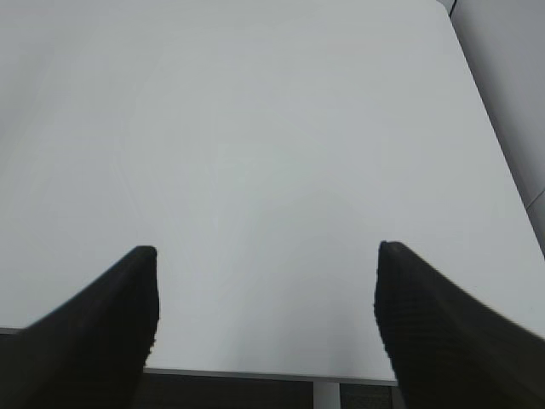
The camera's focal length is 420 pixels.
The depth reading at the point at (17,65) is 53.9 cm.
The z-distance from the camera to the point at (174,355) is 33.9 cm.
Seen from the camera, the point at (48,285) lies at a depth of 36.7 cm.
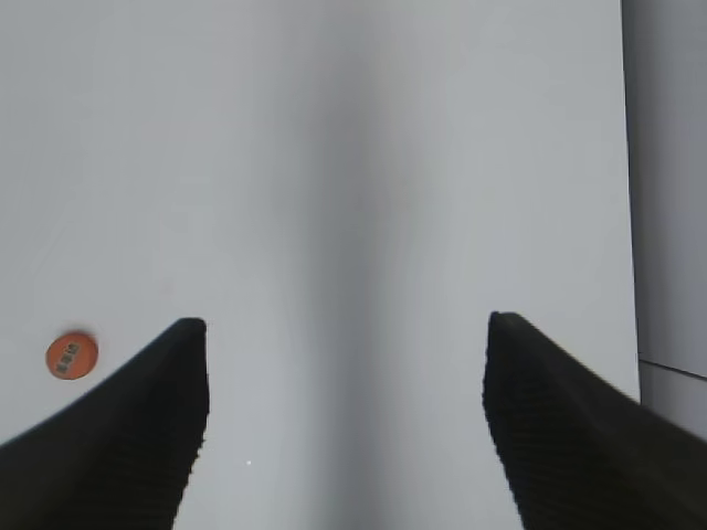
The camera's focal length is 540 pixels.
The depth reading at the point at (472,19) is 38.9 cm.
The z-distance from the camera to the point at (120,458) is 7.7 cm.
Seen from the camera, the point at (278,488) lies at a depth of 37.8 cm.
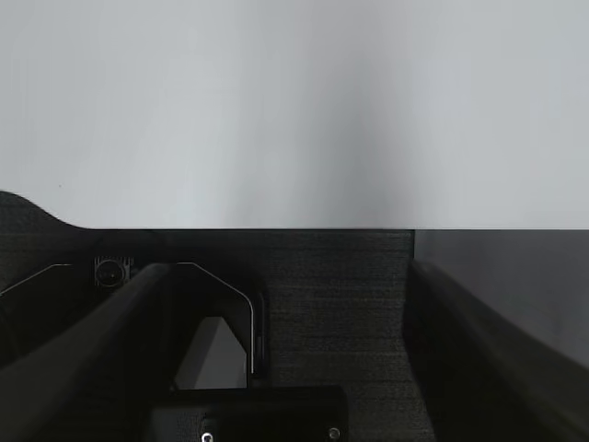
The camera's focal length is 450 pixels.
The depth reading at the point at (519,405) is 6.6 cm.
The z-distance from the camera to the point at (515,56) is 30.0 cm.
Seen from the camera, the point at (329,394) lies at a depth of 28.9 cm.
